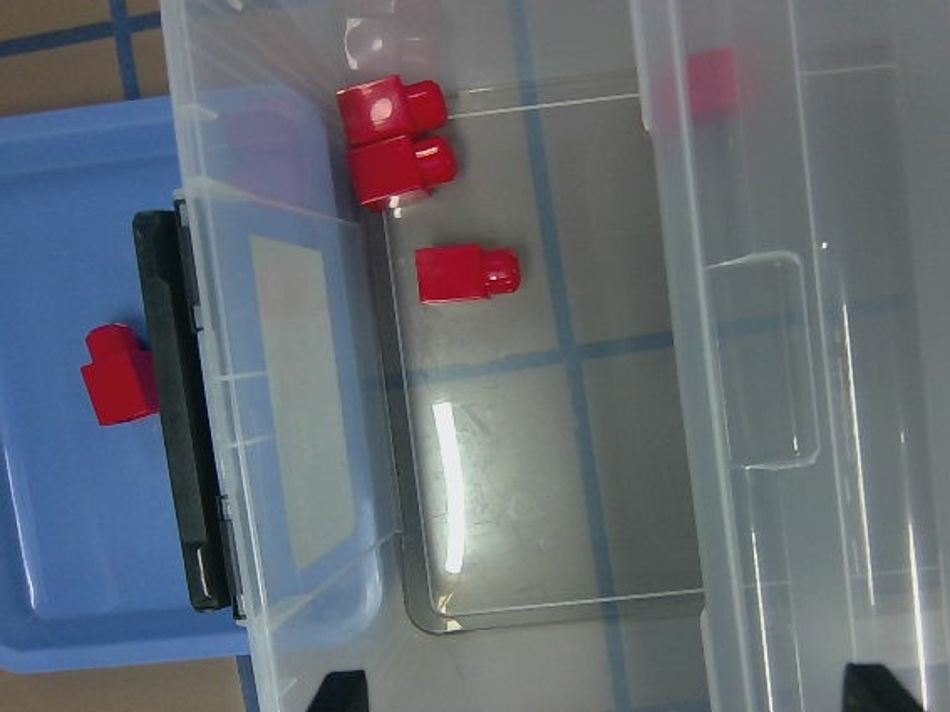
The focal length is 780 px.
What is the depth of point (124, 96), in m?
0.466
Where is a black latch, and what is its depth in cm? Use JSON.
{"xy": [176, 421], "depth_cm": 33.4}
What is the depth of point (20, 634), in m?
0.485
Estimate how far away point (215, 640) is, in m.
0.476
